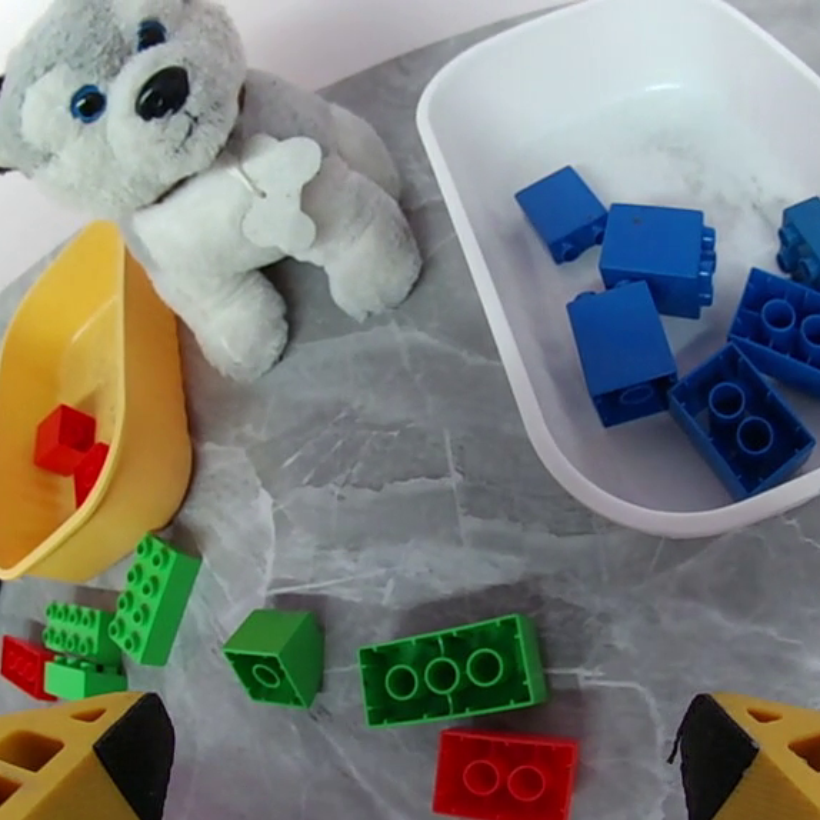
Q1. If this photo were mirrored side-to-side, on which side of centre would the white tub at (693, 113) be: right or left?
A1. Left.

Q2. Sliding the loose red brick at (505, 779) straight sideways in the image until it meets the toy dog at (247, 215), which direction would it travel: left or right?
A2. Left.

